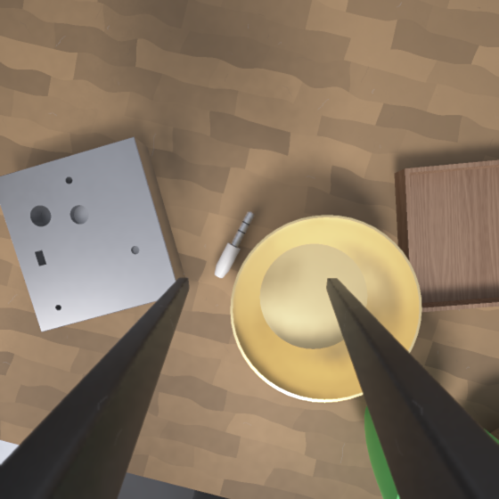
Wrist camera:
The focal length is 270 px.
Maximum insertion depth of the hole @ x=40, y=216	0.010 meters
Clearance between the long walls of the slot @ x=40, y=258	0.006 meters
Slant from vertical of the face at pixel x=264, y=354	27 degrees
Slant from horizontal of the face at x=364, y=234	70 degrees
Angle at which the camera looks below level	86 degrees
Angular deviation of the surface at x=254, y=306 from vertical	39 degrees
